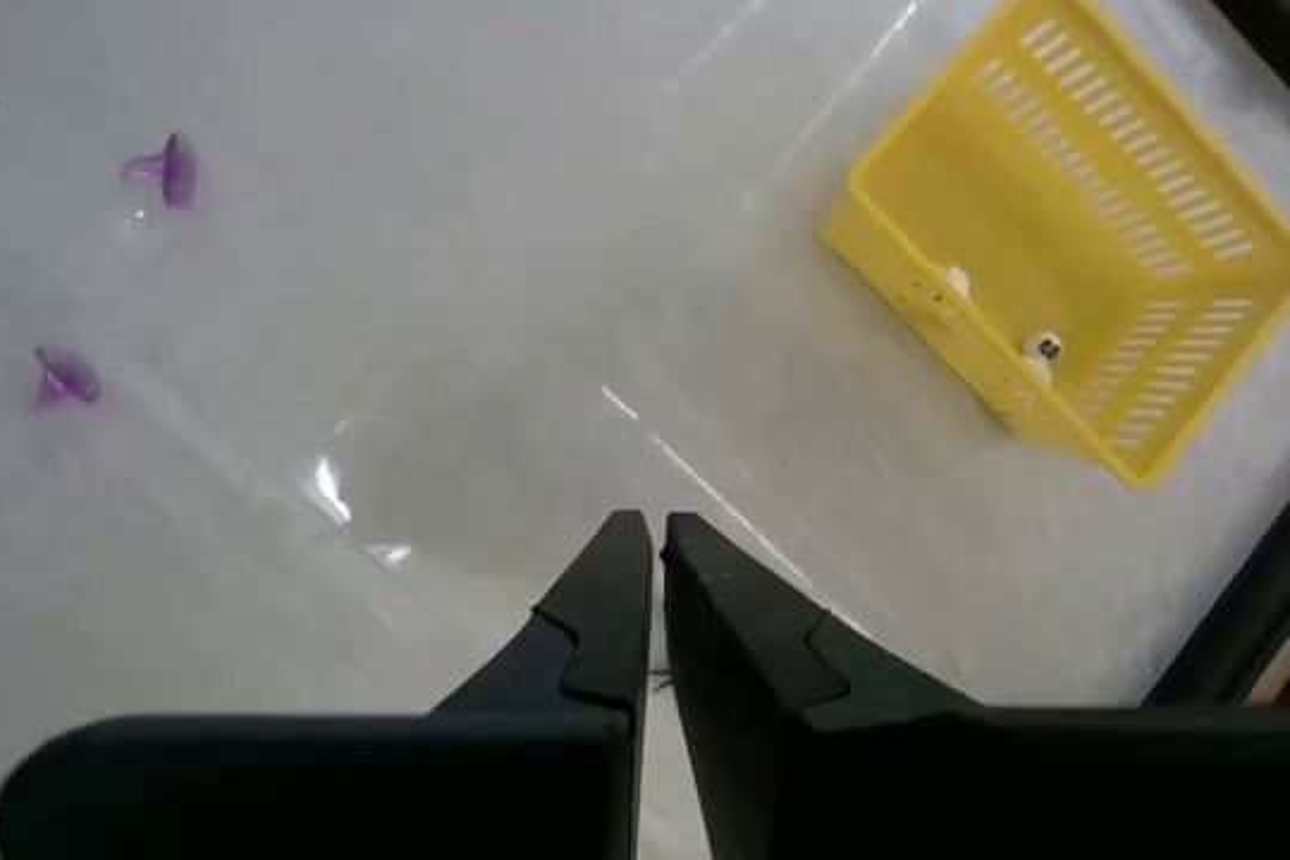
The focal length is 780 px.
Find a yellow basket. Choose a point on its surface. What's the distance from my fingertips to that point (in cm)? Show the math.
Where the fingertips would meet: pixel (676, 562), depth ≈ 10.9 cm
Yellow basket: pixel (1080, 240), depth ≈ 32.4 cm
Forward = object depth - fingertip depth = 32.4 - 10.9 = 21.5 cm
Right of the fingertips ≈ 19.0 cm
Down from the fingertips ≈ -9.8 cm
Distance = √(forward² + right² + down²) = √(21.5² + 19.0² + (-9.8)²) = 30.3 cm
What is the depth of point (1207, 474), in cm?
33.8
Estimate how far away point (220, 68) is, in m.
0.27
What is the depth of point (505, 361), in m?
0.29
